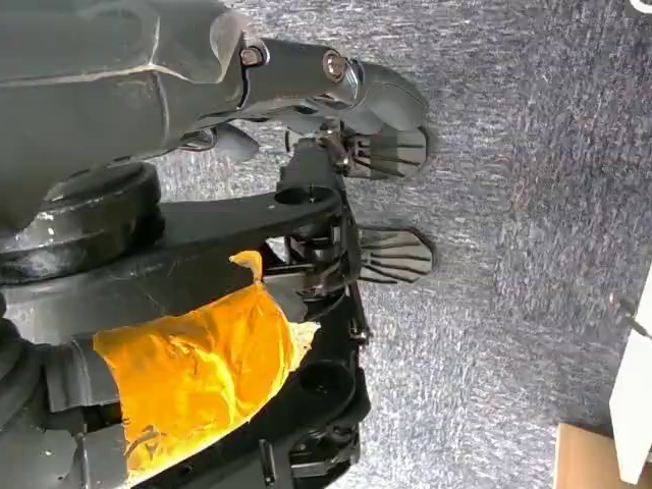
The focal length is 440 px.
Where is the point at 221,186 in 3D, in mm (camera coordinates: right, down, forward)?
(-227, -124, 939)

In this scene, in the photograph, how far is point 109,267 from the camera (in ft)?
0.775

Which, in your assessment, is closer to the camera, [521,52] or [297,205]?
[297,205]

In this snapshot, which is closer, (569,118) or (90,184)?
(90,184)

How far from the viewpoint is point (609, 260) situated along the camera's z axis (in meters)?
0.633

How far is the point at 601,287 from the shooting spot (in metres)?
0.655

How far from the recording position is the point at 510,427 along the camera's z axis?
0.839 metres

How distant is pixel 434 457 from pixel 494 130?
0.721 metres

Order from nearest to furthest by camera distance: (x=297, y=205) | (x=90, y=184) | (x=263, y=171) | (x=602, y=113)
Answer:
(x=90, y=184) → (x=297, y=205) → (x=602, y=113) → (x=263, y=171)

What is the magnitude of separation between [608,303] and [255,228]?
0.610 metres

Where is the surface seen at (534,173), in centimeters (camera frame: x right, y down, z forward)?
(29.8, -10.2, 63.2)

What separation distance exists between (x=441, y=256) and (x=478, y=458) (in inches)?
18.58

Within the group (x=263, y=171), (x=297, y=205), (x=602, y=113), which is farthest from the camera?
(x=263, y=171)

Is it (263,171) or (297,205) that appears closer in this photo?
(297,205)

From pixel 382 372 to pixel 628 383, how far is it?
0.440 meters

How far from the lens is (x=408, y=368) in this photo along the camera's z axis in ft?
2.927

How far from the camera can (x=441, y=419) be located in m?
0.910

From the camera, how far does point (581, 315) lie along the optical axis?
686 mm

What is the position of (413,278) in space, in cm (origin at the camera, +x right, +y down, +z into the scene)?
(15.4, 6.1, 78.3)

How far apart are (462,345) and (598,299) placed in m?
0.241

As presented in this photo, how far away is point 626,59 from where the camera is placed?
53.3cm

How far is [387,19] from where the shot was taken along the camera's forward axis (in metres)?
0.643

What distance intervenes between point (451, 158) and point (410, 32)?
195 mm
